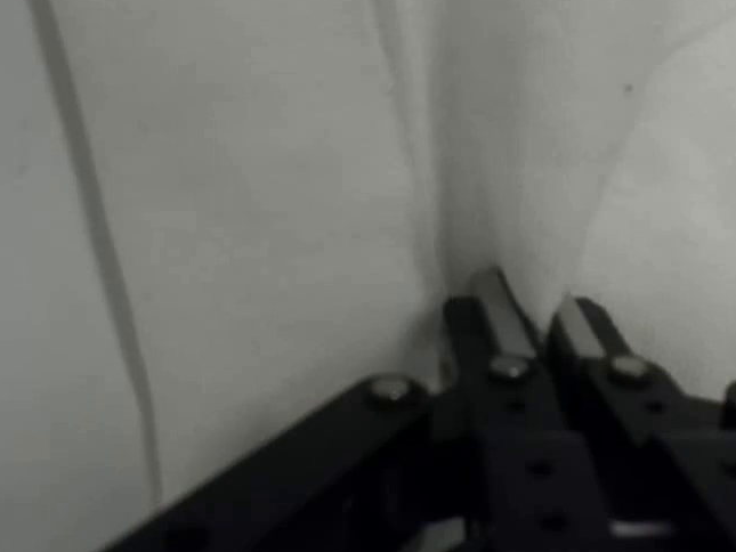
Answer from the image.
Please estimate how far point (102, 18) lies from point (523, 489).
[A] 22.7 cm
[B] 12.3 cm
[B]
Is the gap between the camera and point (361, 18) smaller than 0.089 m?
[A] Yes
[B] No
[B]
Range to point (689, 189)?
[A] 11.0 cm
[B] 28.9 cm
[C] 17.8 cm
[C]
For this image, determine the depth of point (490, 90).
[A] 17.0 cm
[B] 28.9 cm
[A]
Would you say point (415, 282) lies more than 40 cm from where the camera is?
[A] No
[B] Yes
[A]
